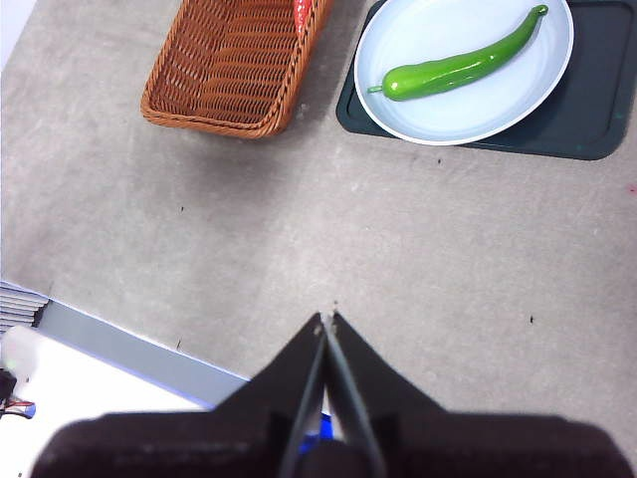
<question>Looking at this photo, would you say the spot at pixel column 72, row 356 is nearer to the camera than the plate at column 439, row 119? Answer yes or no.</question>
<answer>no</answer>
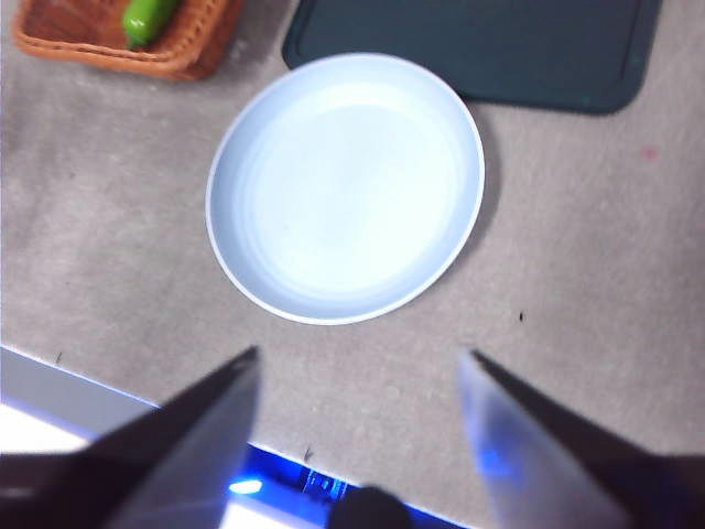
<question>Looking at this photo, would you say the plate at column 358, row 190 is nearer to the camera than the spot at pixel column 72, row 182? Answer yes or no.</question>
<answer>yes</answer>
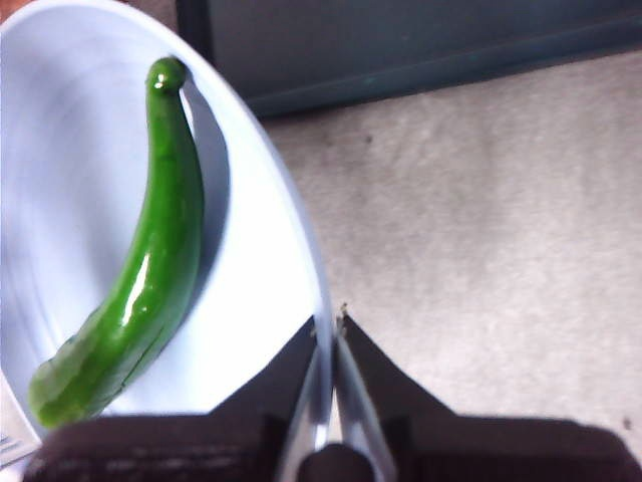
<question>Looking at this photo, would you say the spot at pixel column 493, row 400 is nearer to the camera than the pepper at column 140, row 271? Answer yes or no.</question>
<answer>no</answer>
